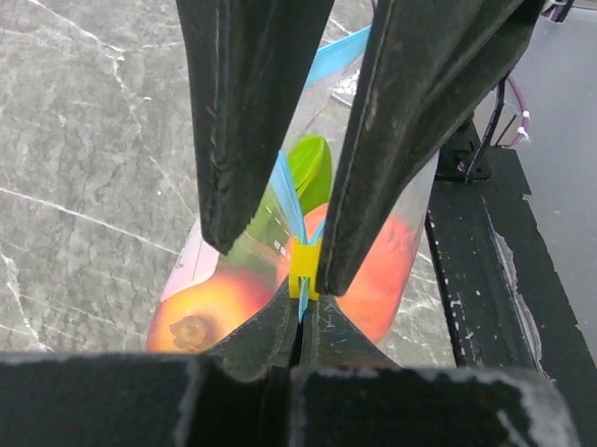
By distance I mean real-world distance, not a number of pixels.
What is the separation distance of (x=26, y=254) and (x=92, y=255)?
0.163ft

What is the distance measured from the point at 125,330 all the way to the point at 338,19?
19.09 inches

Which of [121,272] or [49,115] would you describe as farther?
[49,115]

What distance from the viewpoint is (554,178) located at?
472 millimetres

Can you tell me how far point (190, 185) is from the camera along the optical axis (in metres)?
0.421

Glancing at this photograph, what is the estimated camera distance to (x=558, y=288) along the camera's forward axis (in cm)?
39.0

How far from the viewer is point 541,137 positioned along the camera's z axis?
1.665 feet

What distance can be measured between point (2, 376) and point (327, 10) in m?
0.100

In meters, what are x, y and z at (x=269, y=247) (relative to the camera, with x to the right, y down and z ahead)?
(-0.015, 0.013, 0.230)

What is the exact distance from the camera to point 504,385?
0.104ft

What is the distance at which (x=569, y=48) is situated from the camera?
629 mm

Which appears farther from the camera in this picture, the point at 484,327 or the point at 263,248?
the point at 484,327

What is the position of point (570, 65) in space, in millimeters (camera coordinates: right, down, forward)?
(389, -227, 603)

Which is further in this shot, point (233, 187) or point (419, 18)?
point (233, 187)

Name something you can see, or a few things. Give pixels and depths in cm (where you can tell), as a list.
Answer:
- zipper [287, 197]
- yellow slider [304, 266]: 12.7 cm

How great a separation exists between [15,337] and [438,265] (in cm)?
34.6

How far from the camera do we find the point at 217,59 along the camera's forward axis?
0.247 ft

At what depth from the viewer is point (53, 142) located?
43.4cm
